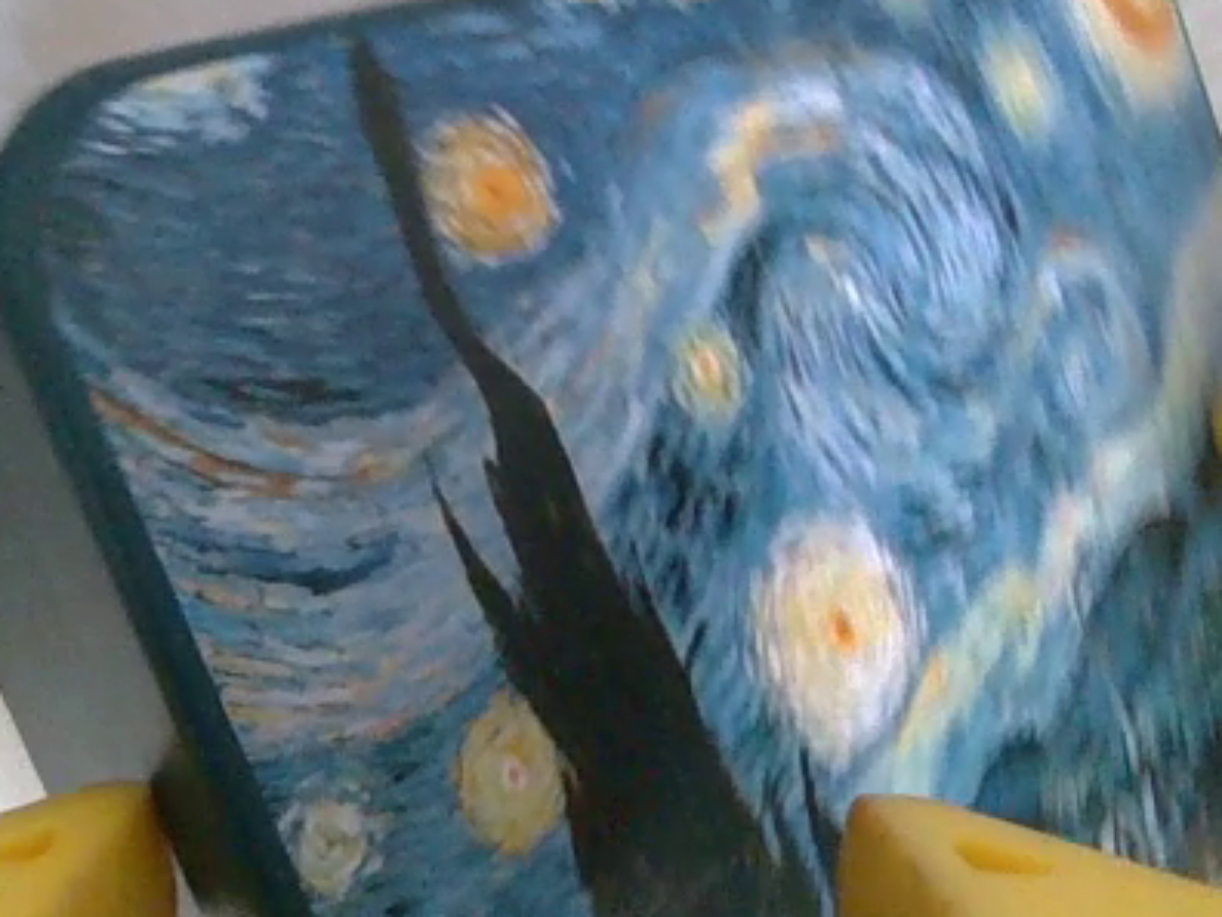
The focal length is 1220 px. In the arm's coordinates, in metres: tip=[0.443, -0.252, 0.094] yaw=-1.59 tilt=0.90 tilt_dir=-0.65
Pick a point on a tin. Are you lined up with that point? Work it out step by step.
Tin: at (769, 430)
Where the gripper would land, going straight down: (511, 851)
Offset right in the image ≈ 0.027 m
Offset up in the image ≈ 0.037 m
Image right, in the arm's axes = (cos(yaw), sin(yaw)) = (cos(-1.59), sin(-1.59)) = (-0.019, -1.000)
Image up, in the arm's axes = (-sin(yaw), cos(yaw)) = (1.000, -0.019)
Move = offset right × image right + offset up × image up = 0.027 × (-0.019, -1.000) + 0.037 × (1.000, -0.019) = (0.036, -0.028) m
New position = tip + move = (0.443, -0.252) + (0.036, -0.028) = (0.479, -0.280) m
Distance to move = √(0.036² + (-0.028)²) = 0.046 m
Lined up (within 0.02 m)? 0.046 ≥ 0.02, so no
